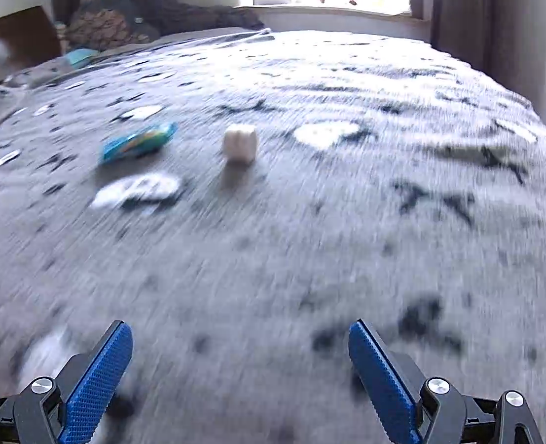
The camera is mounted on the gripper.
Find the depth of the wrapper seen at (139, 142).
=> The camera is 30.9cm from the wrapper seen at (139, 142).
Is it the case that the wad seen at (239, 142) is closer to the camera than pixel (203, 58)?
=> yes
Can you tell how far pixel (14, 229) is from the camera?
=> Somewhere near 23.5cm.
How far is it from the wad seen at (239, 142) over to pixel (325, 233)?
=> Approximately 12.2cm.
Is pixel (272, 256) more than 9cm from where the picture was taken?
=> yes
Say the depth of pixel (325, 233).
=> Estimated at 20.8cm.
